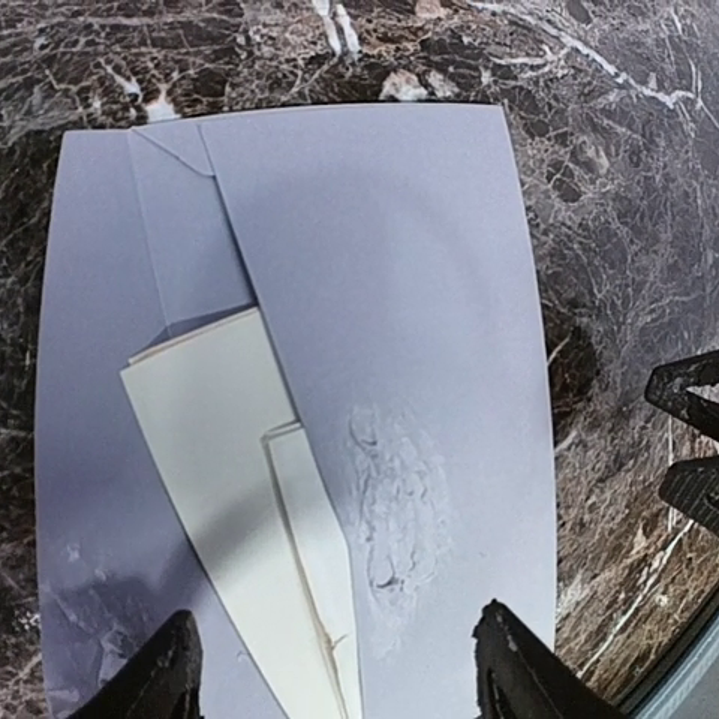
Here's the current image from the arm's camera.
How far left/right must the TCP travel to sit in line with the grey-lavender envelope at pixel [387, 255]?
Answer:
1.2 cm to the right, approximately.
Relative to my fingertips, how far to the side is the cream folded letter at pixel [222, 465]?
Answer:
Something like 2.7 cm to the left.
How far is the grey-lavender envelope at pixel [387, 255] beyond where the jaws currently end, along the gripper axis?
Answer:
Approximately 6.7 cm.
camera image wise should i go up or down to be aiming at the grey-lavender envelope at pixel [387, 255]
Answer:
That's a move up.
